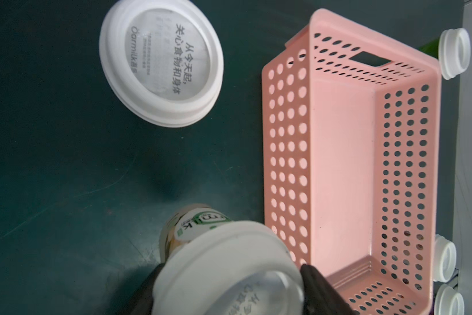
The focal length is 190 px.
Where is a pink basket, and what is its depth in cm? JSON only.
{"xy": [352, 116], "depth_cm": 30.2}
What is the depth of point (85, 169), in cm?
15.6
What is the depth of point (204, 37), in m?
0.120
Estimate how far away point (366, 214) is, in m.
0.334
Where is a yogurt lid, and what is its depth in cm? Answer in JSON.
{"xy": [161, 55], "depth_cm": 11.6}
